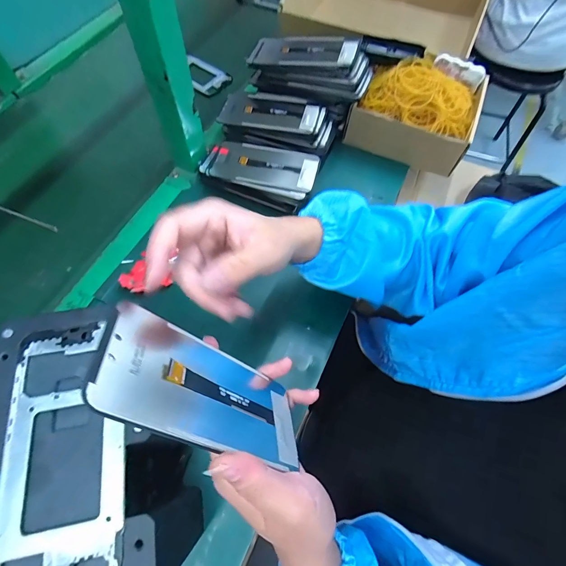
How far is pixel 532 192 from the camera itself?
555mm

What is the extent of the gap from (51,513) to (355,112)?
58.9 centimetres

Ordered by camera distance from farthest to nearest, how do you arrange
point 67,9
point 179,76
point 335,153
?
point 67,9, point 335,153, point 179,76

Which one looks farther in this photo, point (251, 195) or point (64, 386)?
point (251, 195)

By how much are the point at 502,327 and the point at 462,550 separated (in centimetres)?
15.8

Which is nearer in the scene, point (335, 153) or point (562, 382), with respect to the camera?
point (562, 382)

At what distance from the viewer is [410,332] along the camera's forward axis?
0.353 meters

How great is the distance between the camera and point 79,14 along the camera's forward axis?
658 mm

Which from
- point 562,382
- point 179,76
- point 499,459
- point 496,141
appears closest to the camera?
point 562,382

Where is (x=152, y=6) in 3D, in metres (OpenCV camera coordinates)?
(-0.131, -0.278, 0.331)

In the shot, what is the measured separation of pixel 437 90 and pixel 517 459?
50.7cm

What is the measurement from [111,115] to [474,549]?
0.698m

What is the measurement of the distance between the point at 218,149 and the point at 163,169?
9.7 cm

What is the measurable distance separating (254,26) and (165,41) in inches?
24.10

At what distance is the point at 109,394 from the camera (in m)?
0.157

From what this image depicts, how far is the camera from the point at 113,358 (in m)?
0.172

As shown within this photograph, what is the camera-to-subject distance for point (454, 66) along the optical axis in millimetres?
567

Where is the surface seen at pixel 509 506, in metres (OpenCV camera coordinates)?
(0.138, 0.136, 0.200)

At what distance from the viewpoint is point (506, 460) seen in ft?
0.704

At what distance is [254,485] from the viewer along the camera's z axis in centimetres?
18.4

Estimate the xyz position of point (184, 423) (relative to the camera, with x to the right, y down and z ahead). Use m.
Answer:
(-0.054, 0.077, 0.181)

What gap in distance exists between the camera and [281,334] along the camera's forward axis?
0.436m

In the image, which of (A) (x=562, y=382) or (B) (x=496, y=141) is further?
(B) (x=496, y=141)
